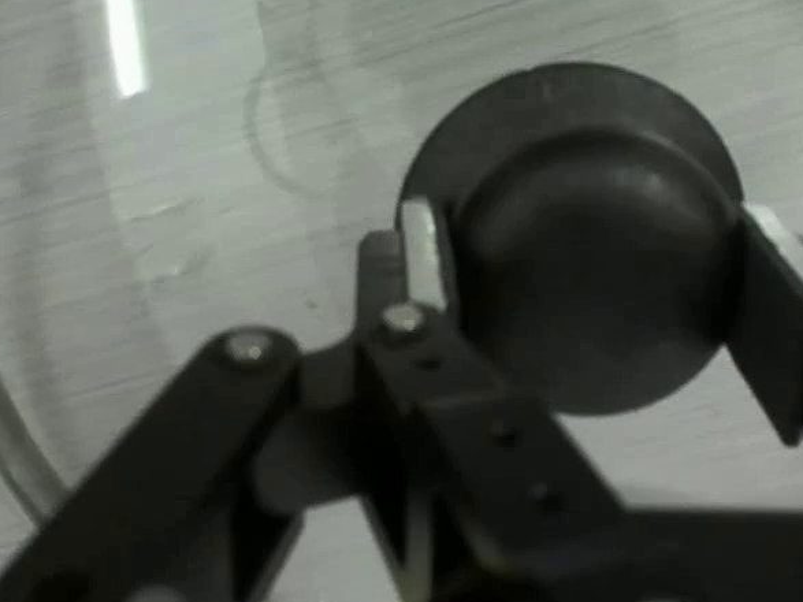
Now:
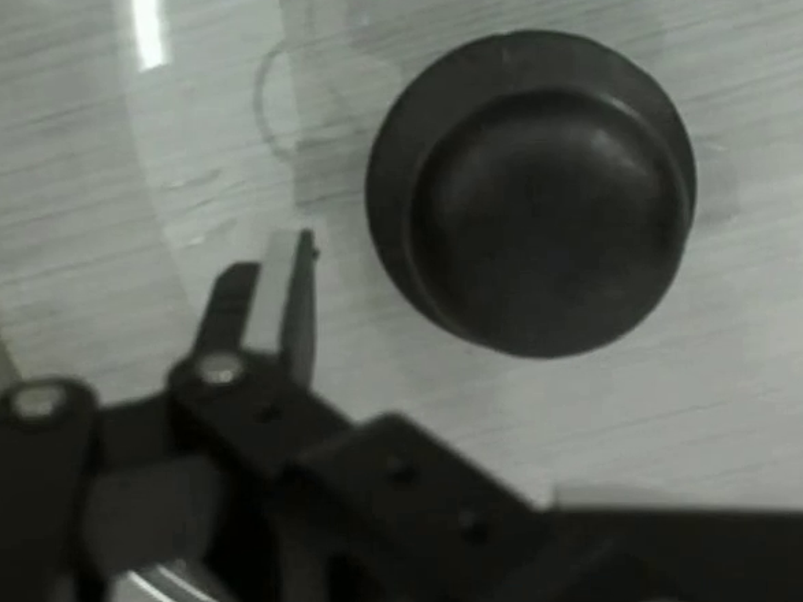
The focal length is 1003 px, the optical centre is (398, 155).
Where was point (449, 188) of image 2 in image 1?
moved
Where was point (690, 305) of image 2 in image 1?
hidden
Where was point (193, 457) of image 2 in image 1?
on the gripper
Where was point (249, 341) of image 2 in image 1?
on the gripper
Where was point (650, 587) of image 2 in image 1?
on the gripper
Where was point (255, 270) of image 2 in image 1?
moved
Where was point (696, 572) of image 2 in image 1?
on the gripper
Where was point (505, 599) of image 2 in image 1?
on the gripper
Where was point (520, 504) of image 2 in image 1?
on the gripper
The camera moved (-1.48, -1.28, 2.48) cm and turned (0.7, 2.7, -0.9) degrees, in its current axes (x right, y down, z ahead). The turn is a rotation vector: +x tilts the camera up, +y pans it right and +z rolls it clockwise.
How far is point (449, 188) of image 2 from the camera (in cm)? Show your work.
Match in image 1: it moved, so can't triangulate
Depth by eye ≈ 17.5 cm
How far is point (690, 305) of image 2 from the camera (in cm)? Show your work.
Match in image 1: hidden, so can't triangulate
Depth by eye ≈ 23.1 cm
